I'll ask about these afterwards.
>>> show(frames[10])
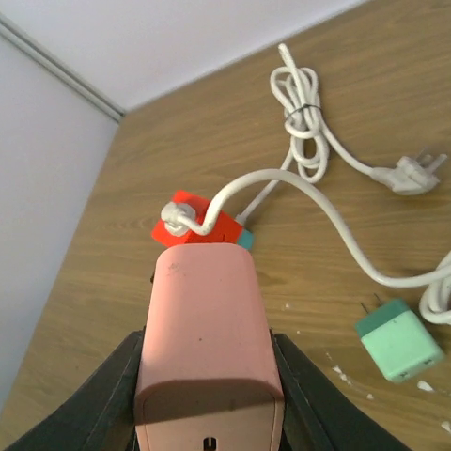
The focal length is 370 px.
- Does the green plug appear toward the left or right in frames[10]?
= right
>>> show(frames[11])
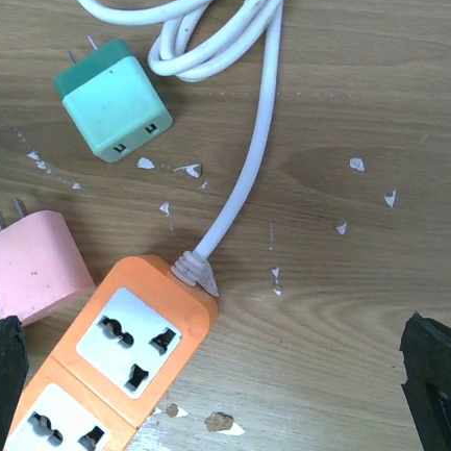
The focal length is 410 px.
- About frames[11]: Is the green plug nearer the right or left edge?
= left
